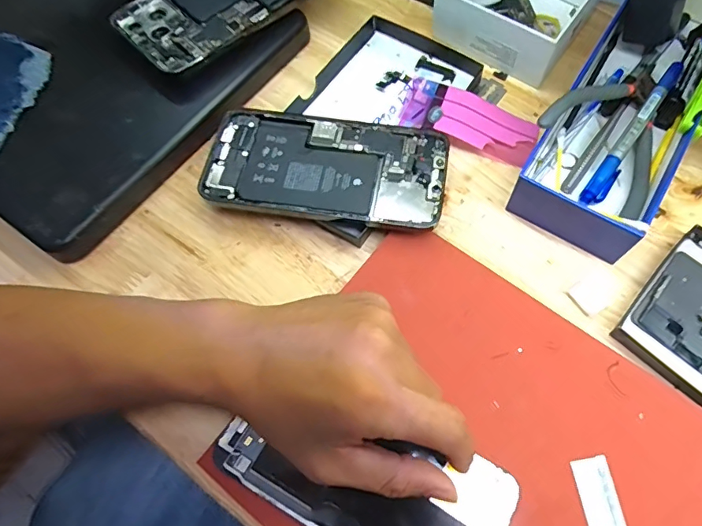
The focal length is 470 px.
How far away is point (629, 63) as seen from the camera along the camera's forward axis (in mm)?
362

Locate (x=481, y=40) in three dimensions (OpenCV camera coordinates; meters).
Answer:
(0.102, -0.173, 0.359)

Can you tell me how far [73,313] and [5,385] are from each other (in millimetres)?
43

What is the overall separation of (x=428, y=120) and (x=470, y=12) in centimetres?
9.6

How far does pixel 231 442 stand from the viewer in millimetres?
270

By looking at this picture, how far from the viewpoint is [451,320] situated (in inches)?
11.28

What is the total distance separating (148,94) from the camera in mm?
346

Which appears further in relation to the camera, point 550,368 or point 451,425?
point 550,368

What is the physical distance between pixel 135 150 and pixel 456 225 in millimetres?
224

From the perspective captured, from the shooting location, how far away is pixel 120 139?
337mm

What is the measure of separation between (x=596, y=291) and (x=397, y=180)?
14.8cm

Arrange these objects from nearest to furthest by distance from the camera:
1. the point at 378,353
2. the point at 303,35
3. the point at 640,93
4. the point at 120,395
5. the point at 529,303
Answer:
1. the point at 378,353
2. the point at 120,395
3. the point at 529,303
4. the point at 640,93
5. the point at 303,35

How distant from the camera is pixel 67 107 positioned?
34.3cm

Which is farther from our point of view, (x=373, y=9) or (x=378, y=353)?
(x=373, y=9)

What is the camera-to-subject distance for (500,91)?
14.24 inches

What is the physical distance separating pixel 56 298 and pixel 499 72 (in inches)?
13.32

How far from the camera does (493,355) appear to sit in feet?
0.909

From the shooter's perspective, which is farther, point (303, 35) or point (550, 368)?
point (303, 35)

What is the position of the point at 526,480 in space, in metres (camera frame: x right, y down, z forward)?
(0.096, 0.119, 0.250)

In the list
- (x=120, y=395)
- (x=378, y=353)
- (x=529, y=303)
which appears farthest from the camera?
(x=529, y=303)

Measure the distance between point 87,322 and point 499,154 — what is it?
0.280m

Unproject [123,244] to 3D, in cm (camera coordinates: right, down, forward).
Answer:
(-15.2, -1.2, 33.6)

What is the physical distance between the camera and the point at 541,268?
304 mm
